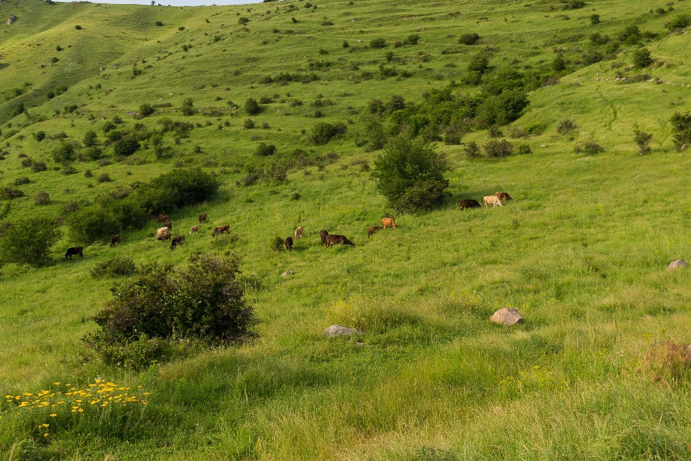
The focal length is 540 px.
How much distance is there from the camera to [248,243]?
2799cm

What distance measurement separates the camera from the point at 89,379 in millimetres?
9732

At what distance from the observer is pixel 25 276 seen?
29.0 metres

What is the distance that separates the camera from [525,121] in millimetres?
44002

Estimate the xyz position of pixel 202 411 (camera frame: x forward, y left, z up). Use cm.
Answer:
(851, 227, -285)

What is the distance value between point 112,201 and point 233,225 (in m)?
12.1

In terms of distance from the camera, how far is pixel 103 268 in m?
26.8

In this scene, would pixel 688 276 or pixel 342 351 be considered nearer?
pixel 342 351

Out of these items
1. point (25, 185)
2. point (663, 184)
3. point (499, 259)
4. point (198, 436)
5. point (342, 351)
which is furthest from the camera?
point (25, 185)

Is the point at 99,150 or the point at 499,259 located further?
the point at 99,150

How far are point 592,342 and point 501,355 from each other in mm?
1660

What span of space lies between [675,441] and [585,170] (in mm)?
29113

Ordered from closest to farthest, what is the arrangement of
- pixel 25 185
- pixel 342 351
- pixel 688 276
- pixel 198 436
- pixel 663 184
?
pixel 198 436, pixel 342 351, pixel 688 276, pixel 663 184, pixel 25 185

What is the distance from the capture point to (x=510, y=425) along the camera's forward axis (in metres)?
6.38

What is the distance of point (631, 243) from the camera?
19018 millimetres

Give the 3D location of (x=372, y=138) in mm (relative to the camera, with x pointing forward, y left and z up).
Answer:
(50489, -2377, 8538)

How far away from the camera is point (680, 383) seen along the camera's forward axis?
775 cm

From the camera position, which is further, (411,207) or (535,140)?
(535,140)

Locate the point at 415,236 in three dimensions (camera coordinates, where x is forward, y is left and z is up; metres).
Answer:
(24.31, -3.08, -0.25)

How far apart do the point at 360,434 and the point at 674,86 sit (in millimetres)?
41857

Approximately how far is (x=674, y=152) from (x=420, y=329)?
92.7 feet

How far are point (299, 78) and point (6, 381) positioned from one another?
7365 cm

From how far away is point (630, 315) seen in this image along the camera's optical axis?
40.0ft
